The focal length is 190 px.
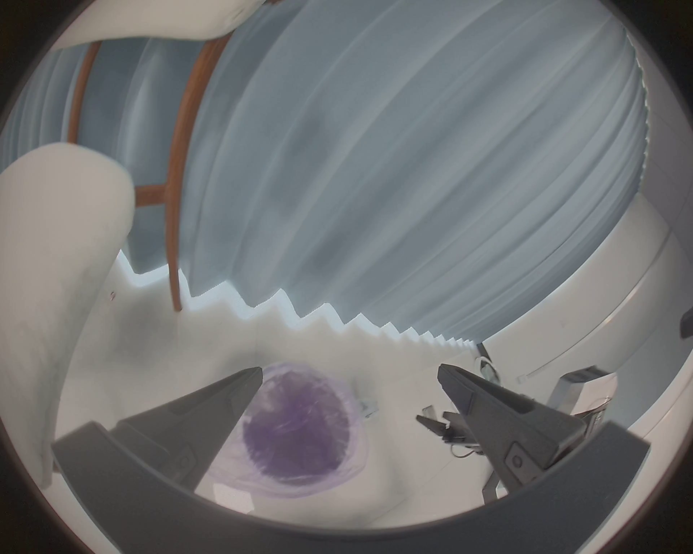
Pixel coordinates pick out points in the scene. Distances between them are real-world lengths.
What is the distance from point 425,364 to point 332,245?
0.967m

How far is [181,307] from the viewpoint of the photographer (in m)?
0.437

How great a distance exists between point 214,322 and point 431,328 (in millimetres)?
1138

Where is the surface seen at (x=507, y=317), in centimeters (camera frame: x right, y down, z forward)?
(143.0, 35.4, 131.7)

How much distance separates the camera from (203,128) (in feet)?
0.734

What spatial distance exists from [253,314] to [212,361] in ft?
0.705

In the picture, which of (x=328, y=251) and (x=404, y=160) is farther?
(x=328, y=251)

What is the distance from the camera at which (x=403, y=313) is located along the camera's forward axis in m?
0.903

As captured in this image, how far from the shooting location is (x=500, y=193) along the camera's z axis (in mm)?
434

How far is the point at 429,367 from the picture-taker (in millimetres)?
1046

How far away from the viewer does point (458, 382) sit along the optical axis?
7.0 cm

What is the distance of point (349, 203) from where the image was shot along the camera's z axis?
1.520 feet

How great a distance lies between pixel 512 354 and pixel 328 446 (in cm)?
208.2

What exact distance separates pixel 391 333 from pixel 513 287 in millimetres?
818

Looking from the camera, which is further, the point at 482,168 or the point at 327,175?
the point at 482,168

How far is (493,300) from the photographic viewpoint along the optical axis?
979 millimetres

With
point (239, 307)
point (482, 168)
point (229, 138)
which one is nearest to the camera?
point (229, 138)

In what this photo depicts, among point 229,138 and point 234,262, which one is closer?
point 229,138

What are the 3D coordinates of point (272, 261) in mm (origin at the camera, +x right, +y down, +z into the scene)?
(-187, -42, 455)

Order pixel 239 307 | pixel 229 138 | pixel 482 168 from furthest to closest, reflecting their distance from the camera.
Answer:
pixel 239 307 > pixel 482 168 > pixel 229 138

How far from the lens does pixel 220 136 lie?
238mm

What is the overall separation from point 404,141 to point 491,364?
6.926 feet

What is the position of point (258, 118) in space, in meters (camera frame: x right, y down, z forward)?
(-0.153, -0.279, 0.246)
